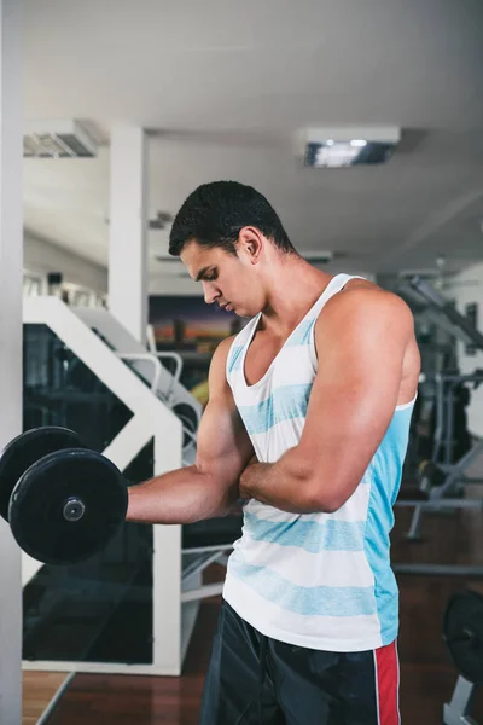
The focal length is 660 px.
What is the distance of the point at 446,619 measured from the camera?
74.5 inches

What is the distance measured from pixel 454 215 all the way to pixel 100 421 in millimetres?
4671

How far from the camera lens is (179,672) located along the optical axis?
7.18ft

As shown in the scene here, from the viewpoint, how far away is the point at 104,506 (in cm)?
86

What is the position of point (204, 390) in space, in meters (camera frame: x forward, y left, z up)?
(5.39, 0.30, -0.23)

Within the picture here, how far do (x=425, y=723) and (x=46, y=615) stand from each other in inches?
48.6

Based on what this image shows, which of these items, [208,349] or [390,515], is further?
[208,349]

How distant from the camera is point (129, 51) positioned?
2.57 m

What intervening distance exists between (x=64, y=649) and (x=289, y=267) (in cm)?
177

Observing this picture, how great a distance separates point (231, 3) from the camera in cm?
218

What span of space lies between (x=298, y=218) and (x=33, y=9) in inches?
163

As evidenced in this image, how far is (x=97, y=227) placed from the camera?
22.3ft

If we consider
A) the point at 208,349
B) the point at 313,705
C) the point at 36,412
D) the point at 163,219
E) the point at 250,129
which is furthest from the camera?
the point at 208,349

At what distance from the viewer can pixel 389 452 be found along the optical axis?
0.92 meters

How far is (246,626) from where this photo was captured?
100cm

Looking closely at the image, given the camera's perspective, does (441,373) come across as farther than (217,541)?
Yes

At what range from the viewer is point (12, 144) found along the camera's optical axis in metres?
1.43

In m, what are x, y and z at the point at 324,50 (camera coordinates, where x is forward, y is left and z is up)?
(2.54, -0.32, 1.20)

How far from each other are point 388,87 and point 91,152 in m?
1.71

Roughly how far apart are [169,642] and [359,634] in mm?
1439

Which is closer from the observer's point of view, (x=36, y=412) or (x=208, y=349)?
(x=36, y=412)

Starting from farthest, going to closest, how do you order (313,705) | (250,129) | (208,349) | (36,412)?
(208,349) → (250,129) → (36,412) → (313,705)

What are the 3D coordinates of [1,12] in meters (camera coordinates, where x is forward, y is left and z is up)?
(1.37, 0.50, 0.73)
